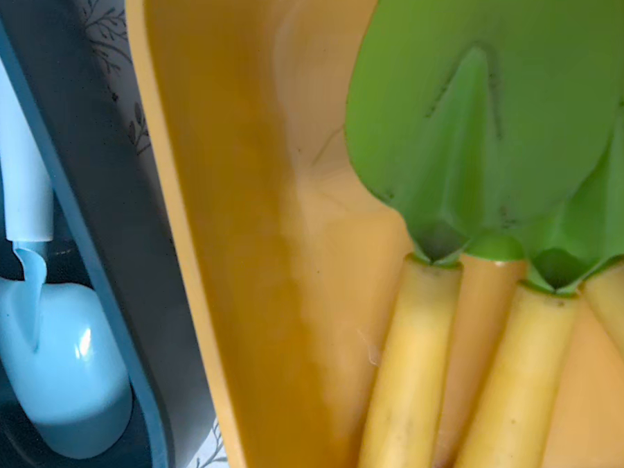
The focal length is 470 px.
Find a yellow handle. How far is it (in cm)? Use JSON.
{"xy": [399, 418], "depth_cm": 14.5}
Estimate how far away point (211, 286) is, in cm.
12.5
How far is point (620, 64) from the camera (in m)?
0.112
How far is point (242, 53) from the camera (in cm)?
15.3
